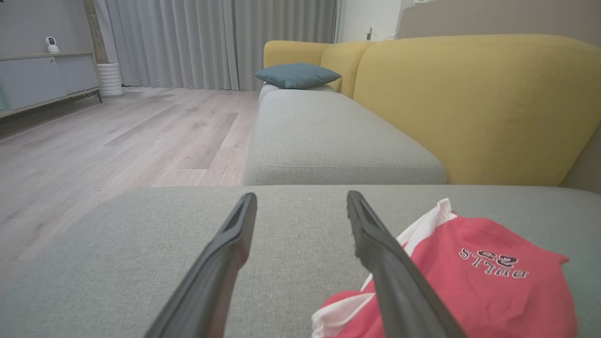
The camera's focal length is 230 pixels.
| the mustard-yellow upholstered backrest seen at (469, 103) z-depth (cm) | 60.8 |
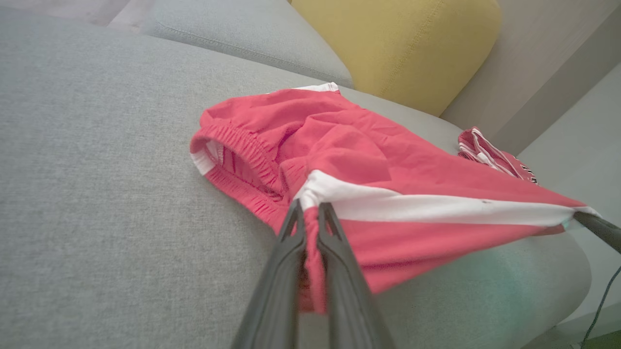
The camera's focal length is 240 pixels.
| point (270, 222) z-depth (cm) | 15.8 |
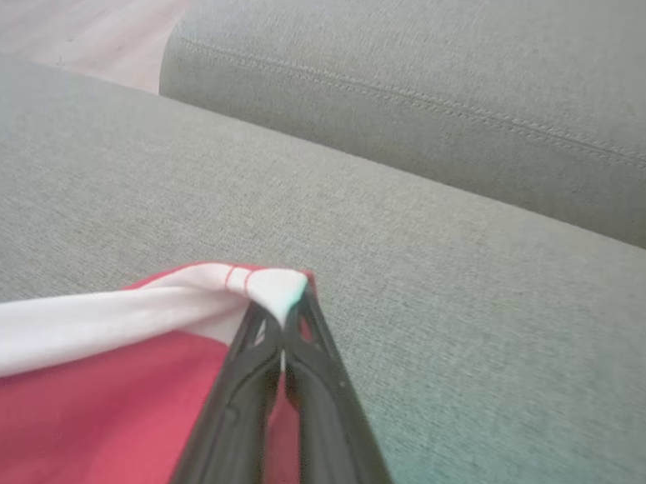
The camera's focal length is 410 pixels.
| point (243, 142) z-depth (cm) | 25.8 |
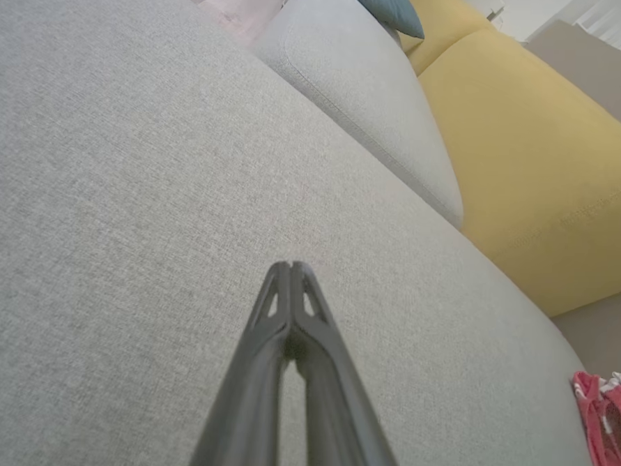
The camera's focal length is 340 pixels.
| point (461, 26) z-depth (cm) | 151.9 |
